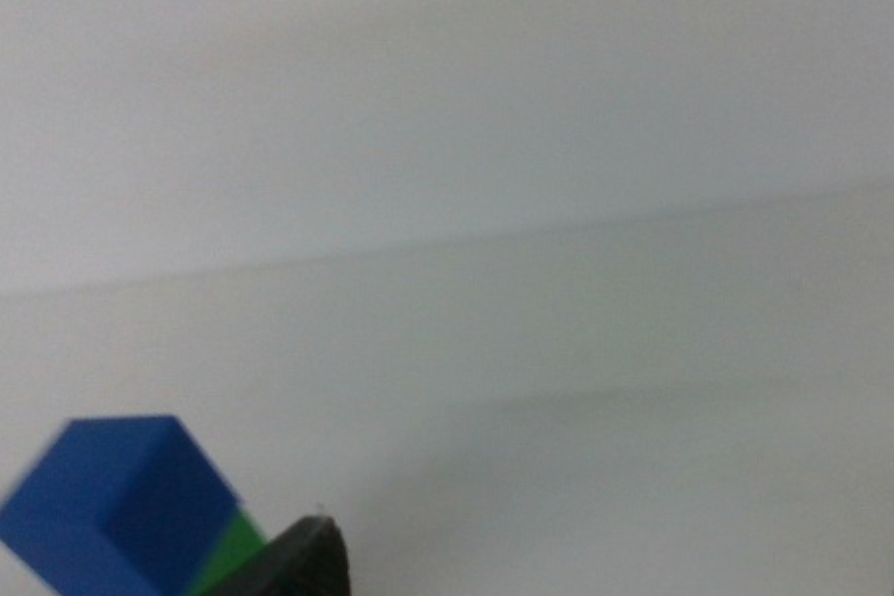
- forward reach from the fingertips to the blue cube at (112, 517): 15.2 cm.
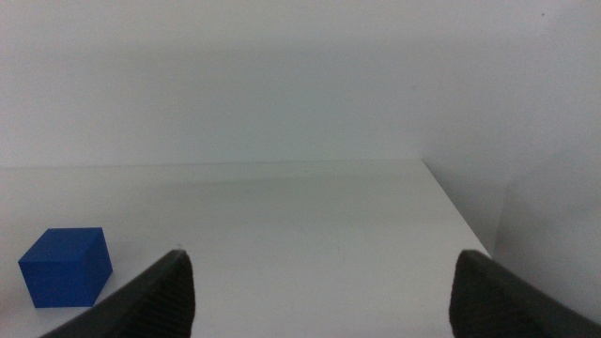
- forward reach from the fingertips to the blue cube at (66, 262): 20.0 cm.
